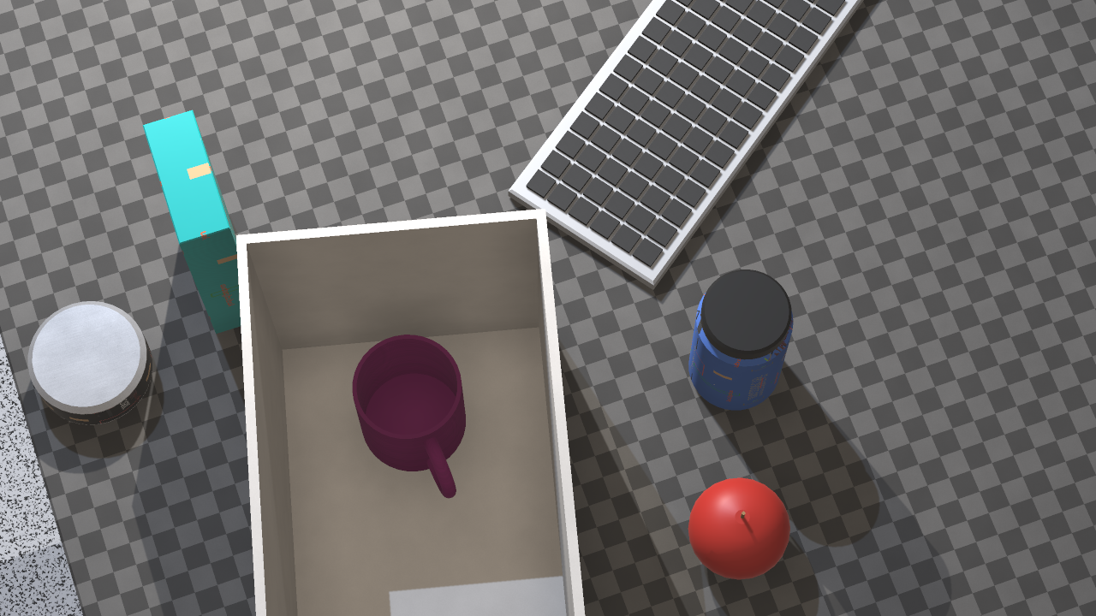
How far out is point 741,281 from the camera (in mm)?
1664

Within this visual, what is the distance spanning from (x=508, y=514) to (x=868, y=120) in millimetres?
408

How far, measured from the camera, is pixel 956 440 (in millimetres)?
1760

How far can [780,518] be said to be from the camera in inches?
66.35

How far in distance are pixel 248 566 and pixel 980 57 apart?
26.32 inches

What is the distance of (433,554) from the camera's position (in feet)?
5.677

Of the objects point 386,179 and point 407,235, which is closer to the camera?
point 407,235

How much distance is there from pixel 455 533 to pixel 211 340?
23.1cm

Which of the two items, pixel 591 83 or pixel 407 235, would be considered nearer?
pixel 407 235

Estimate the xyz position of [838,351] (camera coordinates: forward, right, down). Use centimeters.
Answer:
(178.2, 21.1, 3.1)

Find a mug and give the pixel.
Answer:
(411, 405)

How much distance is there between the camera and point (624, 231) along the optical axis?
1.796 meters

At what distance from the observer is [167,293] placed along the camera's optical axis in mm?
1799

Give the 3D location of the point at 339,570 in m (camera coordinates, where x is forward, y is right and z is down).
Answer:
(1.727, -0.147, 0.185)

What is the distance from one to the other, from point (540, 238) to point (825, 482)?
1.036 ft

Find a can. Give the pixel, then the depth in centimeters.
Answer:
(90, 363), 174.5 centimeters

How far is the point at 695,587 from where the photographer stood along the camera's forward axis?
1.725 meters

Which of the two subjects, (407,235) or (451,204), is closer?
(407,235)

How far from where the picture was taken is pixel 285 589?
164.0 cm
